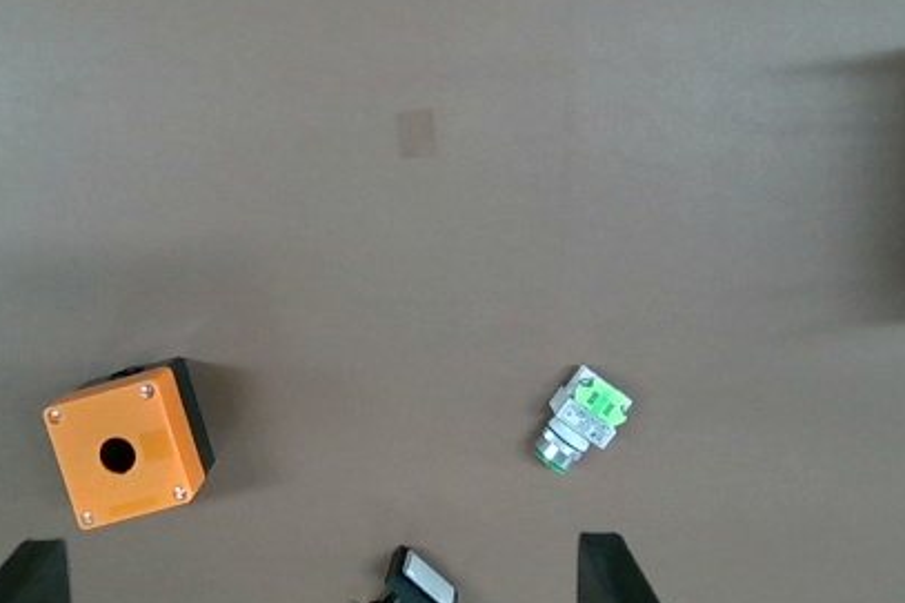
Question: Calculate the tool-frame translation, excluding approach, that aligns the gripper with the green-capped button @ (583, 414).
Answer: 13.3cm to the right / 8.4cm down.

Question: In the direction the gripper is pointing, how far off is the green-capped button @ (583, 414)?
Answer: 36.0cm.

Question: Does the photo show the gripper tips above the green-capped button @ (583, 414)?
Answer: No.

